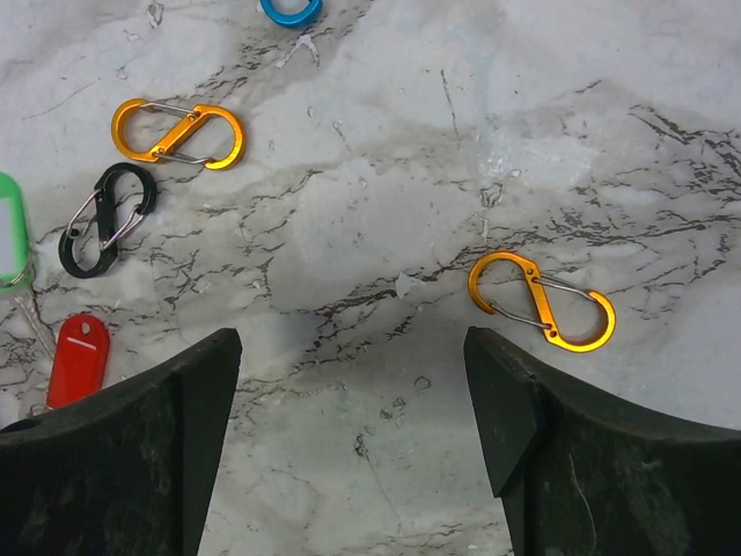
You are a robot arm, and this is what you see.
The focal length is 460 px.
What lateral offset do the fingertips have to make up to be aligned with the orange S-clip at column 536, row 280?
6.2 cm to the right

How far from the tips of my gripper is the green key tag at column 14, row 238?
roughly 14.6 cm

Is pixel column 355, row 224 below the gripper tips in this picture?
no

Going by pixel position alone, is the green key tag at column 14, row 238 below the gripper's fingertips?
no

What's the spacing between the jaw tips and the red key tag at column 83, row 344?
roughly 11.8 cm

